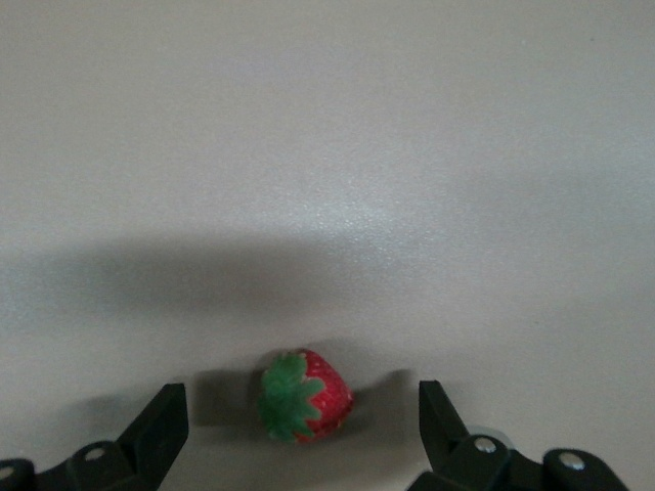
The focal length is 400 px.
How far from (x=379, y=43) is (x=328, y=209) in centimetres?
7.4

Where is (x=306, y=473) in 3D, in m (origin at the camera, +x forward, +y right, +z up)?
(0.159, -0.010, -0.091)

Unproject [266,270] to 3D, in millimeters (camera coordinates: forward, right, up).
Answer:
(159, -25, -9)

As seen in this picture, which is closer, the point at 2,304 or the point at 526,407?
the point at 2,304

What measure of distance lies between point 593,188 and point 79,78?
219 millimetres

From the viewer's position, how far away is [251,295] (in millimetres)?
158

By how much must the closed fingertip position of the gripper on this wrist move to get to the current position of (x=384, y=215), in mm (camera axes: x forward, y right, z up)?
(0, 33, 73)

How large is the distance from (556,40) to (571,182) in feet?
0.21

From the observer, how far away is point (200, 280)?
156 mm

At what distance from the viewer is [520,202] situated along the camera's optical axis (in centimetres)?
17.0

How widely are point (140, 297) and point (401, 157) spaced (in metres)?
0.12

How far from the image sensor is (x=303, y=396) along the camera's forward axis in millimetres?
137

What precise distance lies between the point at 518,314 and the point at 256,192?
122 mm

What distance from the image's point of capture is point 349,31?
165 mm

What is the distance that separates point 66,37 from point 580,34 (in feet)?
0.71

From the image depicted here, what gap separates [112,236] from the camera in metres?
0.15

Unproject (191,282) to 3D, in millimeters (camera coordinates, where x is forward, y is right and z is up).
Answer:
(156, -54, -14)

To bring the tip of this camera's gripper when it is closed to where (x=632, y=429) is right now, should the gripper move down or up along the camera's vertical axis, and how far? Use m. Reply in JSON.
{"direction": "down", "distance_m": 0.020}

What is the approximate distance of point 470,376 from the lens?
166mm

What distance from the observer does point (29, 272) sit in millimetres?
149

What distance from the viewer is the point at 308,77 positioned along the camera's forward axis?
0.16 m

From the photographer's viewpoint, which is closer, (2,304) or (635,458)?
(2,304)

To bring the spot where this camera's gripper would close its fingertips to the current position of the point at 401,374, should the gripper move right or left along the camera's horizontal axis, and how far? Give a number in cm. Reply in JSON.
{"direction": "right", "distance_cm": 4.0}

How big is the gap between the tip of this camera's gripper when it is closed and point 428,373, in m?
0.05
